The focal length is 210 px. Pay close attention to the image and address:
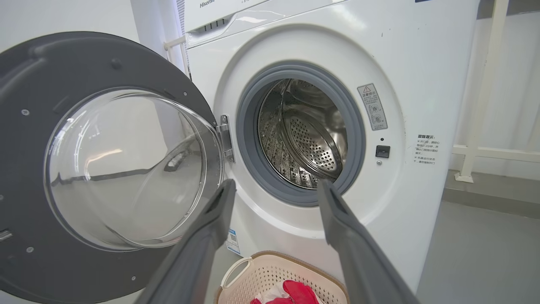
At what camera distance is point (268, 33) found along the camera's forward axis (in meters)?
0.423

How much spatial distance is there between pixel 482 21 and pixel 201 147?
1302 mm

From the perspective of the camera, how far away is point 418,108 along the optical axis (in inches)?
12.23

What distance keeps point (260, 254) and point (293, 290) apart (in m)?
0.136

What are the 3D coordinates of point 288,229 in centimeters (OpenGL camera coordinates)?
(5.6, -17.1, -57.7)

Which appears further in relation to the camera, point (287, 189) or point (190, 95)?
point (287, 189)

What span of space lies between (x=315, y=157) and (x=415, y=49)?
60.5cm

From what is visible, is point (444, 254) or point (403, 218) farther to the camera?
point (444, 254)

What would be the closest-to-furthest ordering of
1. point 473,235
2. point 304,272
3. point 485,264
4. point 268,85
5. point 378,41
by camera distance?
point 378,41 → point 268,85 → point 304,272 → point 485,264 → point 473,235

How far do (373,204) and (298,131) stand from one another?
21.17 inches

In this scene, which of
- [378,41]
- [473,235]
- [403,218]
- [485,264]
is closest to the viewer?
[378,41]

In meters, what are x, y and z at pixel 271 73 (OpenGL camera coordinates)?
(0.005, 0.211, -0.459)

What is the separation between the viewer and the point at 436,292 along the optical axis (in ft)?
1.934

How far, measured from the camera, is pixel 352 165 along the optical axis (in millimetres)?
418

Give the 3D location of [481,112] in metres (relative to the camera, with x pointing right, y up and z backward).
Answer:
(0.981, 0.258, -0.908)

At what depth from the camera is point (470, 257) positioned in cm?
68.5

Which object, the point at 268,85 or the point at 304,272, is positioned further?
the point at 304,272

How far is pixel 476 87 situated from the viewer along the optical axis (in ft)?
3.046

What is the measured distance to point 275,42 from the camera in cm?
42.6

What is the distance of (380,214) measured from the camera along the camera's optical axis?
15.73 inches

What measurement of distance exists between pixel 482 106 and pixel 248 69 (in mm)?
1105

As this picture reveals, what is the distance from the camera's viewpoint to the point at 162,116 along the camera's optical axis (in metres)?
0.449

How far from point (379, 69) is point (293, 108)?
553 millimetres
